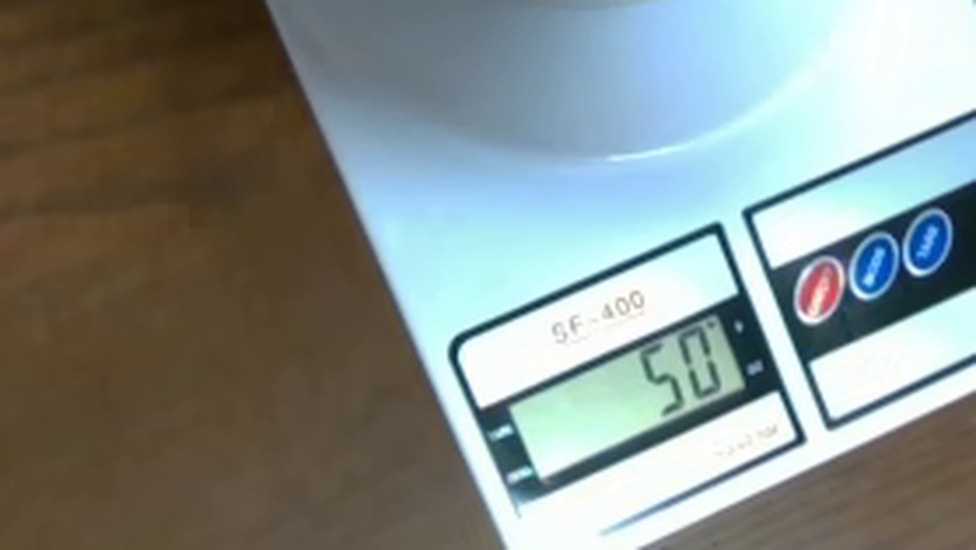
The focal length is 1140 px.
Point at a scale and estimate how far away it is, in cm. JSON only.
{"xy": [711, 218], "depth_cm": 25.8}
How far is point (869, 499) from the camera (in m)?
0.28
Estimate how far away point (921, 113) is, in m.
0.27
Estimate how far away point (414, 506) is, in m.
0.27
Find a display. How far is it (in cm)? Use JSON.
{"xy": [669, 376], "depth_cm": 26.0}
